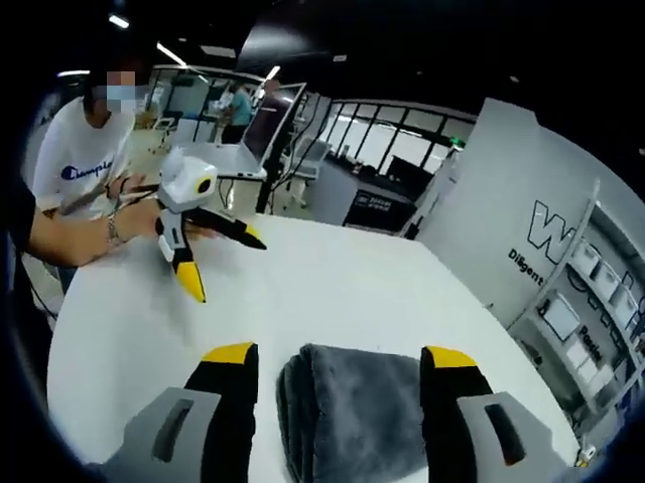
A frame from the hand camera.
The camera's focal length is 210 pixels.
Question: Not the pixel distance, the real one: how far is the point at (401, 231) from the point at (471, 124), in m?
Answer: 2.295 metres

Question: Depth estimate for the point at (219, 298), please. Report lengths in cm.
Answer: 30.1 centimetres

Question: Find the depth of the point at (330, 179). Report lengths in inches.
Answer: 97.9 inches

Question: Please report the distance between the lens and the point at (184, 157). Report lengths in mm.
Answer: 213 millimetres

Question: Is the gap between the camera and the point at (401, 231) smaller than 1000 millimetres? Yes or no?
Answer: no

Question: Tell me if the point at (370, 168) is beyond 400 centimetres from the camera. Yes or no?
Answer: no

